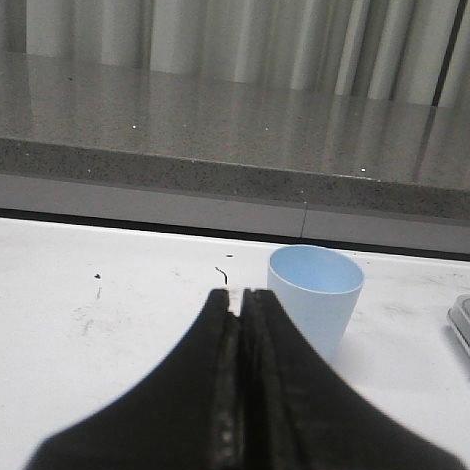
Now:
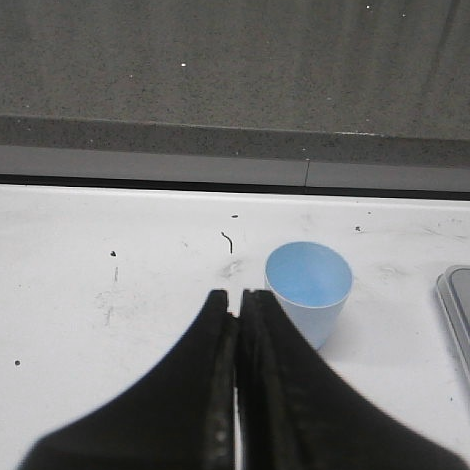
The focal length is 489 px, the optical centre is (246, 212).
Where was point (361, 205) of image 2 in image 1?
[359, 256]
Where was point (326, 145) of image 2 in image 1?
[324, 188]
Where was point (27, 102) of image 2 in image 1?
[29, 132]
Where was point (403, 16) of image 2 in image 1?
[385, 118]
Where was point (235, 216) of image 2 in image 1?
[230, 256]
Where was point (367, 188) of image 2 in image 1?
[364, 243]
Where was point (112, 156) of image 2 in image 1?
[107, 190]
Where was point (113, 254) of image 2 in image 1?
[97, 276]
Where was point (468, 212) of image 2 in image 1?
[468, 269]
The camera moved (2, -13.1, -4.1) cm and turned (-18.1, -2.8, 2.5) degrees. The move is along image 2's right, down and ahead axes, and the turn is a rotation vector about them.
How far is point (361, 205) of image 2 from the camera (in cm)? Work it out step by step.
Same point in image 1: (359, 256)
Lens distortion: small
Without the rotation = (359, 256) rotated by (18.1, 2.8, -2.5) degrees = (386, 93)
Disparity in y = 93 - 205 = -112 px
Pixels from centre = 93 - 212 = -119 px
Depth = (focal length · move down - pixels from centre · move ahead) / disparity = (489 · (-13.1) - (-119) · (-4.1)) / (-112) = (-6405.9 - 487.9) / (-112) = -6893.8 / (-112) = 61.6 cm
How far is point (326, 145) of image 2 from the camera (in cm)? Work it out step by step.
Same point in image 1: (324, 188)
Lens distortion: small
Without the rotation = (324, 188) rotated by (18.1, 2.8, -2.5) degrees = (351, 20)
Disparity in y = 20 - 145 = -125 px
Pixels from centre = 20 - 212 = -192 px
Depth = (focal length · move down - pixels from centre · move ahead) / disparity = (489 · (-13.1) - (-192) · (-4.1)) / (-125) = (-6405.9 - 787.2) / (-125) = -7193.1 / (-125) = 57.5 cm
